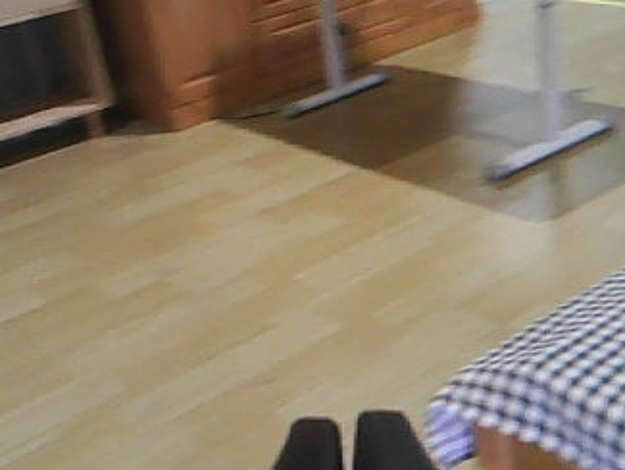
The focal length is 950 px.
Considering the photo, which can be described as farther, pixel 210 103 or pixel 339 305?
pixel 210 103

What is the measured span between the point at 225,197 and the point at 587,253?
1.08 meters

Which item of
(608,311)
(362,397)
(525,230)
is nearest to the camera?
(608,311)

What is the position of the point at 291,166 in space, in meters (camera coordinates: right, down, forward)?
(-0.065, -0.210, 2.917)

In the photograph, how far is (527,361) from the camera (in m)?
0.97

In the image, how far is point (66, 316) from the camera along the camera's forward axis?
2220 millimetres

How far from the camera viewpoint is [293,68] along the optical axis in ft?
11.91

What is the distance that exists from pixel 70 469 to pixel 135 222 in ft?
3.56

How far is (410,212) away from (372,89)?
115.3cm

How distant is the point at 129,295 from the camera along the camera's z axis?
2.28 meters

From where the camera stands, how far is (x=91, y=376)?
1.97 metres

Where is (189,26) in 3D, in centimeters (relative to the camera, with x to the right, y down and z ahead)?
(-42.3, -71.9, 329.6)

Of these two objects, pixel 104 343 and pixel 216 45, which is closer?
pixel 104 343

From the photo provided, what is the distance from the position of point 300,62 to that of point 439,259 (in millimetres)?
1630

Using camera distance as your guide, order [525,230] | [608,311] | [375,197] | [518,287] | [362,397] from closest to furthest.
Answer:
[608,311]
[362,397]
[518,287]
[525,230]
[375,197]

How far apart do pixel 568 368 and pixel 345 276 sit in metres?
1.30

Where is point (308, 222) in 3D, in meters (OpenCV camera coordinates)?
(-0.010, -0.033, 2.518)

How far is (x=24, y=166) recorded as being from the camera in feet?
10.68

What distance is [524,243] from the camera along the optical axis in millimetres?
2244

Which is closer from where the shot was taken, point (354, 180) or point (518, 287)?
point (518, 287)

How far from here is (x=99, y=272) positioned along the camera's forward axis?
7.932 feet

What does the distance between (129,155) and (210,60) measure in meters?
0.47

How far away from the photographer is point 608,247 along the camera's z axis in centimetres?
216.8
